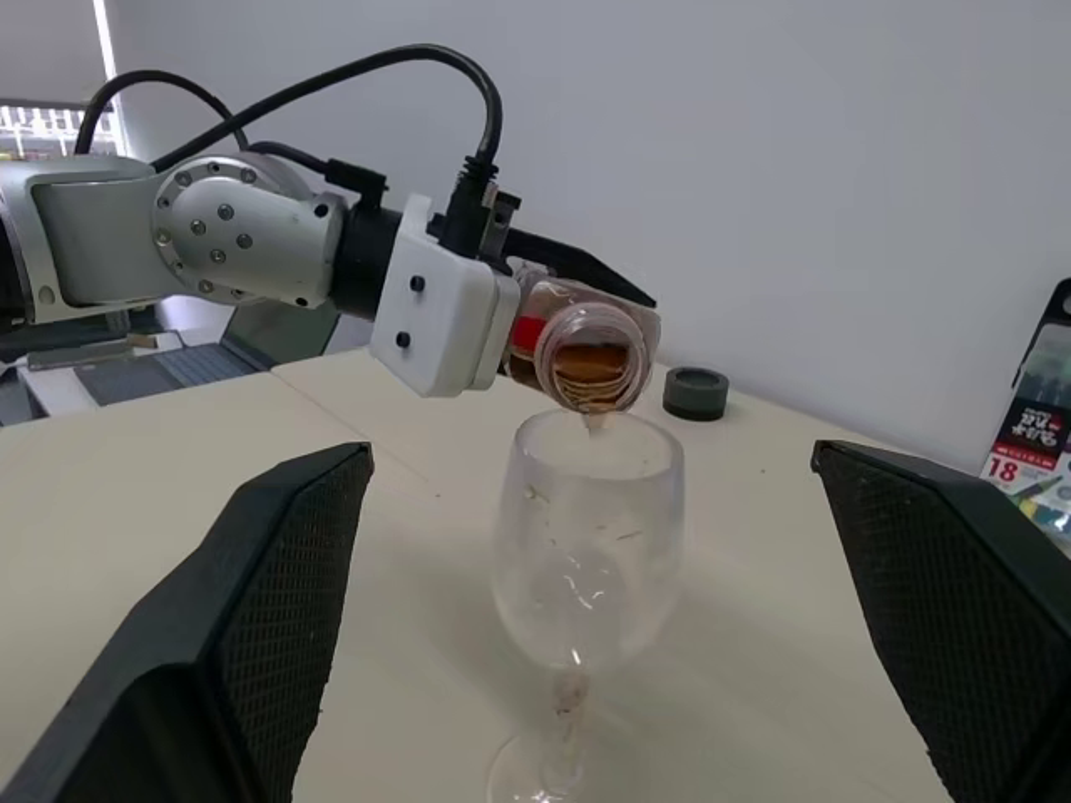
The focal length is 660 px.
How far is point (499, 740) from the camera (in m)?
0.316
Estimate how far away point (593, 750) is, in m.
0.311
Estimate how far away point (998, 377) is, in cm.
57.4
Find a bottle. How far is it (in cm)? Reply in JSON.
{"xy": [604, 335], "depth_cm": 22.9}
